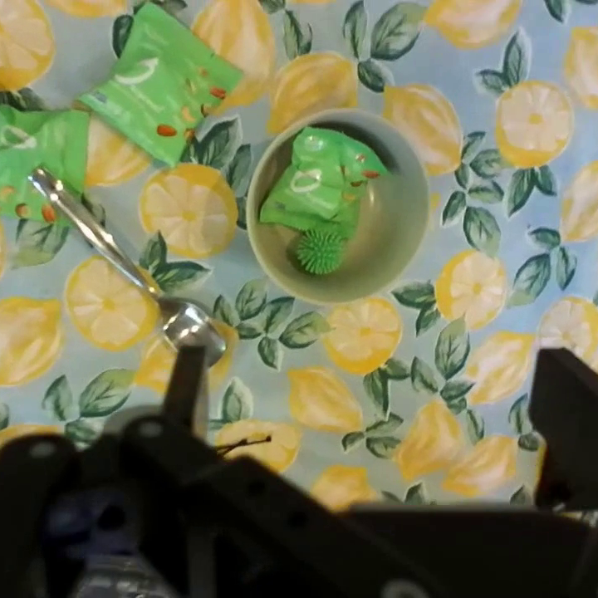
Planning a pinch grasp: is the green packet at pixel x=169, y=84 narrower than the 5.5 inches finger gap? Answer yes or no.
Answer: yes
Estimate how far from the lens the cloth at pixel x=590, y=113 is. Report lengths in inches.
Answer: Maybe 21.8 inches.
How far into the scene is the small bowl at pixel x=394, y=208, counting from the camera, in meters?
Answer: I'd estimate 0.494 meters.
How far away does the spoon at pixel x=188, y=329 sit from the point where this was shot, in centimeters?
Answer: 49.4 centimeters.
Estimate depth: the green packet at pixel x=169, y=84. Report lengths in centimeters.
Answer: Around 44.5 centimeters.
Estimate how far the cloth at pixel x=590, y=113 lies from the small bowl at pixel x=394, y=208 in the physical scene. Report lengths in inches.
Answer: That's roughly 8.8 inches.
